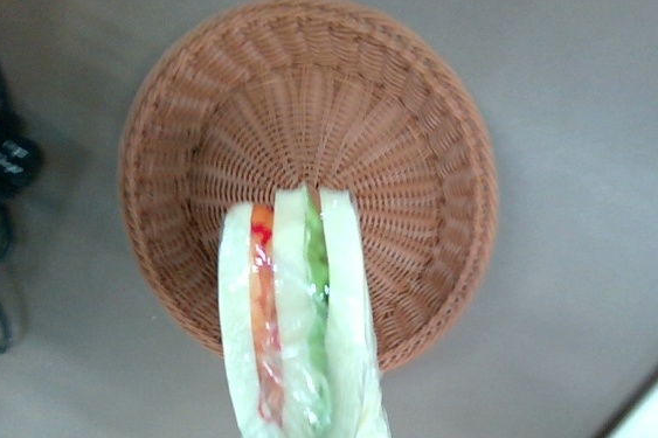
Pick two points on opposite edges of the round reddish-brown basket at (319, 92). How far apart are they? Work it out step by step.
Real size ≈ 28.2 cm
Opposite edges: (121, 160), (495, 199)
Apparent size = √((495 - 121)² + (199 - 160)²) = 376 px
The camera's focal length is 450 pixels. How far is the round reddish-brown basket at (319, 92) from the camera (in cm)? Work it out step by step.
Depth = focal length · real size / apparent size = 450 · 28.2 / 376 = 33.8 cm
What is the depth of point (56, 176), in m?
0.41
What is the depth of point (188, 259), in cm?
39.5
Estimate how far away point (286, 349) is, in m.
0.12
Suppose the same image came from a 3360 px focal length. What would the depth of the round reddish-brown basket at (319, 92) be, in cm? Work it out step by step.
Depth = focal length · real size / apparent size = 3360 · 28.2 / 376 = 252.0 cm
